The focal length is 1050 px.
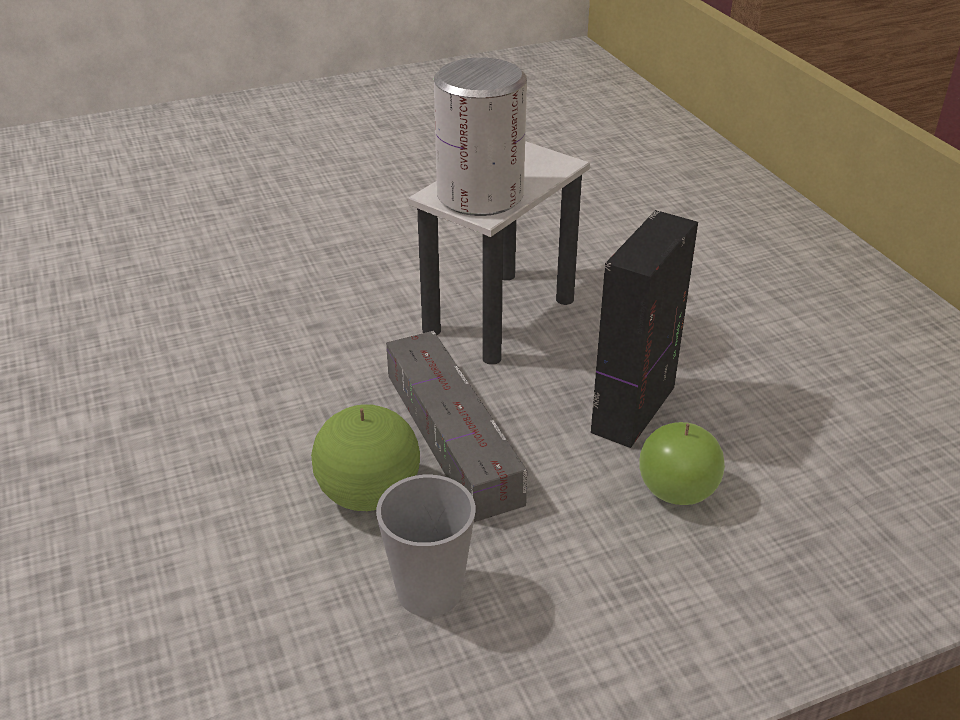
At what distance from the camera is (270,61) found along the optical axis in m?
1.427

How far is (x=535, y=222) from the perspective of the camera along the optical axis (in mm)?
1152

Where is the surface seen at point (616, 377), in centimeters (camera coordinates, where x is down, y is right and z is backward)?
(1.4, 10.8, -82.7)

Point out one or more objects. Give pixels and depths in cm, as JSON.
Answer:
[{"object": "cup", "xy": [427, 520], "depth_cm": 73.6}]

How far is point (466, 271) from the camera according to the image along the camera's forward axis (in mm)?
1073

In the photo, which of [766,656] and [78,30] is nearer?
[766,656]

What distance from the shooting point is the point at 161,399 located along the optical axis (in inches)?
35.88

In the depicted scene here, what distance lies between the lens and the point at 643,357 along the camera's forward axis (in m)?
0.808

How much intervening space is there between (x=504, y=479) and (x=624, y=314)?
153mm

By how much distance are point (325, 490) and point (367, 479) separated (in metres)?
0.039

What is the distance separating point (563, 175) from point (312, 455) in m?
0.339

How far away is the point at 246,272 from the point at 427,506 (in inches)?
17.37

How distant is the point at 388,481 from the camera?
0.765 m

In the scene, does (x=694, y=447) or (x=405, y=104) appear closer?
(x=694, y=447)

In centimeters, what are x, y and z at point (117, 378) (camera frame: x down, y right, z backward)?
(1.6, -32.3, -93.4)

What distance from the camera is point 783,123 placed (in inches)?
47.44

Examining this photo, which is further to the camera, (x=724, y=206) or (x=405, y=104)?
(x=405, y=104)

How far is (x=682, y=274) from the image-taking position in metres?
0.829
